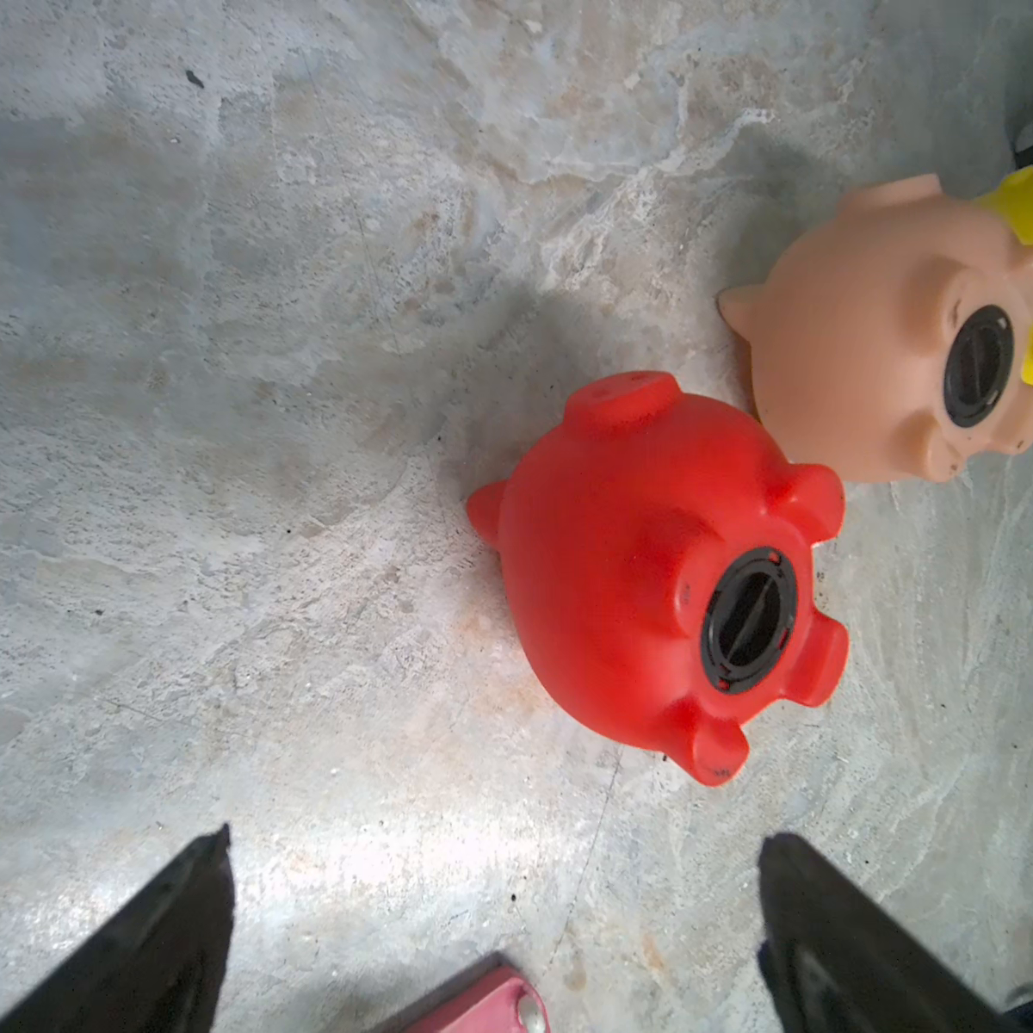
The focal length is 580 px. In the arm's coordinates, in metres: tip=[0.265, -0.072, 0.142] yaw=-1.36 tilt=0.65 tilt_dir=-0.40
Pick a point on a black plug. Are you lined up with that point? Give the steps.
Black plug: pixel (978, 366)
Going straight down, the gripper lands at: (351, 688)
Offset right in the image ≈ 0.222 m
Offset up in the image ≈ 0.115 m
Image right, in the arm's axes = (cos(yaw), sin(yaw)) = (cos(-1.36), sin(-1.36)) = (0.209, -0.978)
Image up, in the arm's axes = (-sin(yaw), cos(yaw)) = (0.978, 0.209)
Move = offset right × image right + offset up × image up = 0.222 × (0.209, -0.978) + 0.115 × (0.978, 0.209) = (0.159, -0.193) m
Goal = tip + move = (0.265, -0.072) + (0.159, -0.193) = (0.424, -0.265) m
Length of the move = √(0.159² + (-0.193)²) = 0.250 m
Lined up (within 0.02 m)? 0.250 ≥ 0.02, so no
